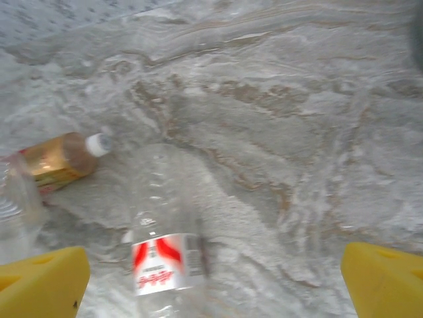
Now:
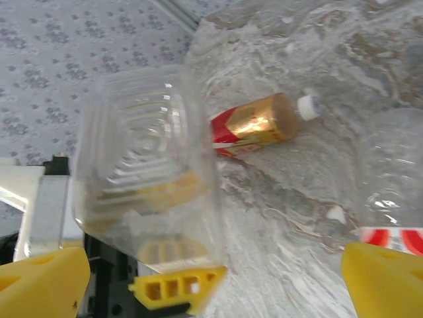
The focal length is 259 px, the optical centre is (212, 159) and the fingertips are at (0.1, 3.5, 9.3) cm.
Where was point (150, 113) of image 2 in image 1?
out of view
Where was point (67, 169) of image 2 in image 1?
out of view
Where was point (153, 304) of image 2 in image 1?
out of view
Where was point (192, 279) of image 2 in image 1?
out of view
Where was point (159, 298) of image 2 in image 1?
out of view
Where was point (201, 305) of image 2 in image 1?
out of view
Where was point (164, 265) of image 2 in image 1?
out of view
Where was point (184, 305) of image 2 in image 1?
out of view
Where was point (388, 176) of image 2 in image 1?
[146, 198]
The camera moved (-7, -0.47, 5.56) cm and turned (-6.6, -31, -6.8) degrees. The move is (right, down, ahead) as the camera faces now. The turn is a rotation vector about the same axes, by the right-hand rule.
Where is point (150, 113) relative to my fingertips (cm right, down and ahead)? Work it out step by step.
Same point in image 1: out of view, so can't triangulate
Estimated depth ≈ 10.5 cm
Right of the camera = (x - centre x) × depth / focal length = (150 - 212) × 10.5 / 259 = -2.5 cm
Down from the camera = (y - centre y) × depth / focal length = (113 - 159) × 10.5 / 259 = -1.9 cm
Offset = (right, down, depth) - fingertips = (-2.5, -1.9, 10.5) - (0.1, 3.5, 9.3) = (-2.6, -5.4, 1.2) cm
Between the fingers? no
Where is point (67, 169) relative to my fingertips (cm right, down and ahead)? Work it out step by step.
Same point in image 1: out of view, so can't triangulate
Estimated depth ≈ 14.1 cm
Right of the camera = (x - centre x) × depth / focal length = (67 - 212) × 14.1 / 259 = -7.9 cm
Down from the camera = (y - centre y) × depth / focal length = (169 - 159) × 14.1 / 259 = 0.5 cm
Offset = (right, down, depth) - fingertips = (-7.9, 0.5, 14.1) - (0.1, 3.5, 9.3) = (-8.0, -3.0, 4.8) cm
Between the fingers? no
